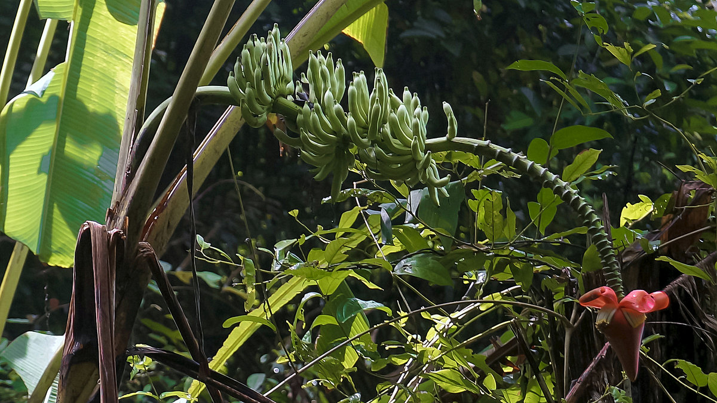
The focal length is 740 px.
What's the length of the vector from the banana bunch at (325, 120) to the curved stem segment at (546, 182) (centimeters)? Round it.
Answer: about 45 centimeters
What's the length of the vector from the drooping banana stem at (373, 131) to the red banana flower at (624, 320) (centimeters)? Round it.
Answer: about 58 centimeters
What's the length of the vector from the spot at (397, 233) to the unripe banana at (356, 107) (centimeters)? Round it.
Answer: about 39 centimeters
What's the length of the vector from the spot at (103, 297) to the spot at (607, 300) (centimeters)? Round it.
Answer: about 96 centimeters
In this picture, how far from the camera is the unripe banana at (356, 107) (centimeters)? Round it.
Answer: about 145 centimeters
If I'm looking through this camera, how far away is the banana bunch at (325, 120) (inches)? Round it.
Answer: about 56 inches
